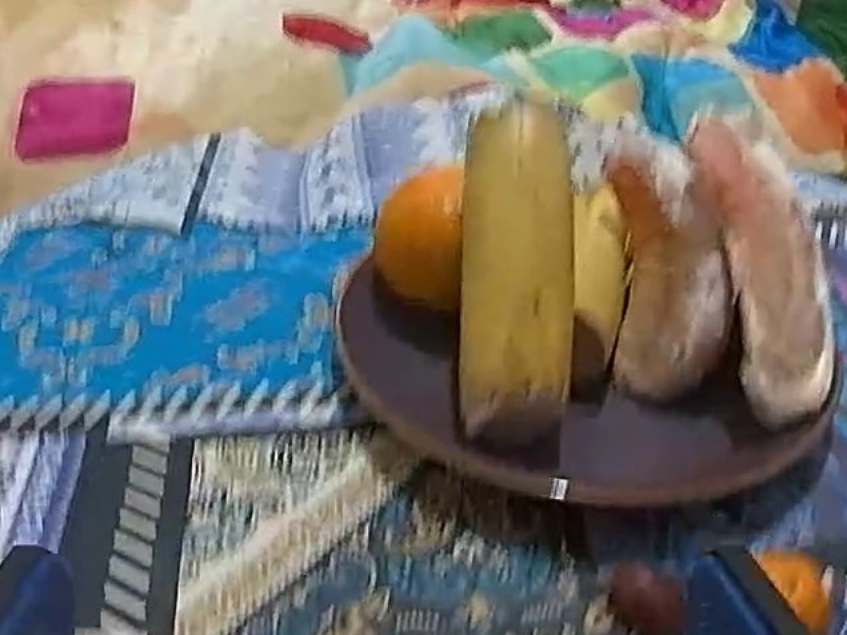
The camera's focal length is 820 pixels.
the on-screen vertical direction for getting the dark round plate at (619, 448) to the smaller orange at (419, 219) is up
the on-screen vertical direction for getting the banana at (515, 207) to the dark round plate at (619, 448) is down
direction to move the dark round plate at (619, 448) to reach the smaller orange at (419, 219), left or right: left
